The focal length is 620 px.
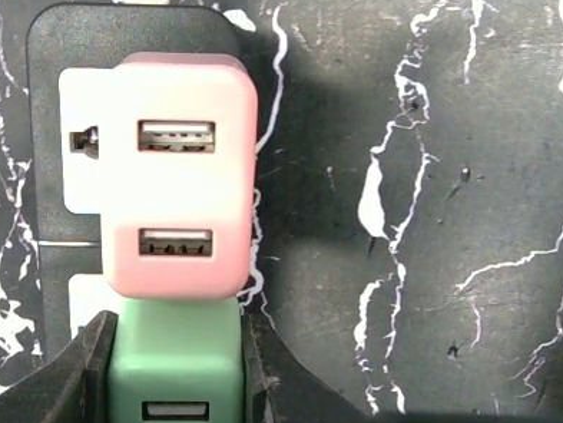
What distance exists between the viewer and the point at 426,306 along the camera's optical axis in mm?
223

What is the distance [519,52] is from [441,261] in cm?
7.0

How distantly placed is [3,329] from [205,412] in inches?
7.07

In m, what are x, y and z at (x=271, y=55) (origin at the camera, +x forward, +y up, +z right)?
(0.214, 0.052, -0.004)

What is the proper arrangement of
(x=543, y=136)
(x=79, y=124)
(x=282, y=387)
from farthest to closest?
(x=543, y=136) > (x=79, y=124) > (x=282, y=387)

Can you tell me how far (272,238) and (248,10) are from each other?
7.9cm

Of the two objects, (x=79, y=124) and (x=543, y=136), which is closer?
(x=79, y=124)

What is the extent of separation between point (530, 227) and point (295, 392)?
5.68 inches

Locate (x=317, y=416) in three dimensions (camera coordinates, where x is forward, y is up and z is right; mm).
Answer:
(83, -28, 5)

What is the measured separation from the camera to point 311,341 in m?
0.23

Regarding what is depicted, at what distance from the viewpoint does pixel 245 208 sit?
0.339 ft

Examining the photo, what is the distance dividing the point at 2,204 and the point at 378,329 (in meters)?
0.16

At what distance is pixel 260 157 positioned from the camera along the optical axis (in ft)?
0.73

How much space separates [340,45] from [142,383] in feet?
0.46

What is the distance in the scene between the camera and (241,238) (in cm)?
10.5

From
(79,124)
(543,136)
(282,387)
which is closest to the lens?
(282,387)

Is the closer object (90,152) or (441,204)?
(90,152)

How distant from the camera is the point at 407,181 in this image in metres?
0.21

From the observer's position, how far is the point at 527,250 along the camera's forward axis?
0.701 ft

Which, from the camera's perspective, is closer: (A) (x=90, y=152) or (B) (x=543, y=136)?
(A) (x=90, y=152)

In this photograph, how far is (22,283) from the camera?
248mm

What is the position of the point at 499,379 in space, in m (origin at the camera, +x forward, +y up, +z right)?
(0.224, -0.059, 0.076)

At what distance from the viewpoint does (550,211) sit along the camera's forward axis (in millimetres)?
210
